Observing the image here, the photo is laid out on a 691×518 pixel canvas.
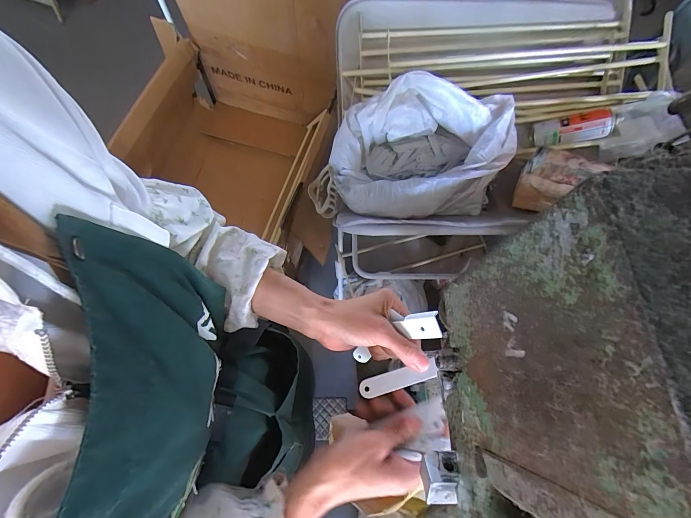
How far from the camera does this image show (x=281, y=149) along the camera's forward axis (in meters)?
1.707

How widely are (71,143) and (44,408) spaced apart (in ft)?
0.475

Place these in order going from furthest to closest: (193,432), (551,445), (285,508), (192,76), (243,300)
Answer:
(192,76), (243,300), (285,508), (193,432), (551,445)

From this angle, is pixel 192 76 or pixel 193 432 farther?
pixel 192 76

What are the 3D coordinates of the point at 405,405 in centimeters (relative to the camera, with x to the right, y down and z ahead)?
(6.2, 15.1, 33.5)

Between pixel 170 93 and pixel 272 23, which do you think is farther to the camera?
pixel 170 93

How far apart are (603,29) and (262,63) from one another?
1104mm

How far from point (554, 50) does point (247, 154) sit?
1.206 metres

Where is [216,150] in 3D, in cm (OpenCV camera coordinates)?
(-61.2, -51.4, 153.7)

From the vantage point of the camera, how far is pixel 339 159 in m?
0.702

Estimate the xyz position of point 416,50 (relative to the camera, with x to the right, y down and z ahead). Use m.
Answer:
(0.184, -0.543, 0.845)

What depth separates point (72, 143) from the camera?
0.192 m

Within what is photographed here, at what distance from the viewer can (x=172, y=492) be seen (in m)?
0.226

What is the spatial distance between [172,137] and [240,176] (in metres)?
0.347

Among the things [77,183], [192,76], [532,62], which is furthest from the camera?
[192,76]

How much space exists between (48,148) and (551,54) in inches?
41.17

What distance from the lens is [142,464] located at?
18.5 centimetres

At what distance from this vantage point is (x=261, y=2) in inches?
41.17

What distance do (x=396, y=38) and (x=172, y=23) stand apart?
36.99 inches

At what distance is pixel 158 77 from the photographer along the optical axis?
4.579 ft

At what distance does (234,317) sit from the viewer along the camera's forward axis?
0.348 m

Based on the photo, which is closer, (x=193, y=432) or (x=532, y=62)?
(x=193, y=432)

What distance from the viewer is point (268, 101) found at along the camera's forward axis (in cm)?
150.0
